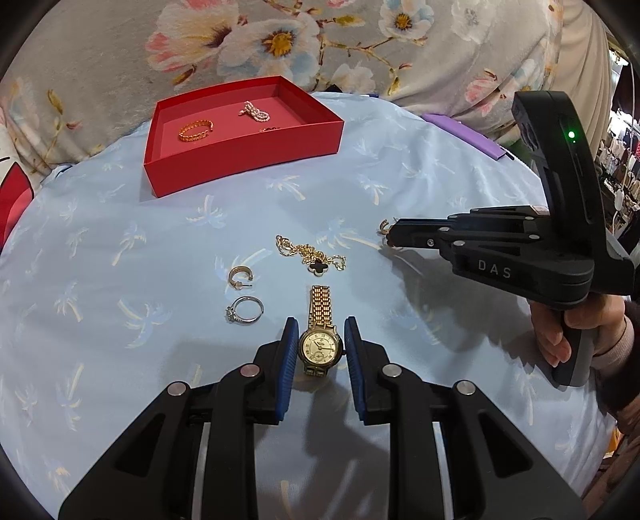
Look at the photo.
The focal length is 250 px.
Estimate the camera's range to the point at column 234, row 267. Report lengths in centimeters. That's 17.3 cm.
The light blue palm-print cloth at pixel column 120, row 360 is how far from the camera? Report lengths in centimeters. 11.2 cm from the camera.
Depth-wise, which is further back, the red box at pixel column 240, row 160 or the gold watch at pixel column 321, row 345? That would be the red box.
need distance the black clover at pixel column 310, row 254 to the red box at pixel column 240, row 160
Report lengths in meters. Somewhere around 0.147 m.
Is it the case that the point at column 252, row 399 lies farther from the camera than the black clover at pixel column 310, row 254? No
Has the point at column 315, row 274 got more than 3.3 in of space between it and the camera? Yes
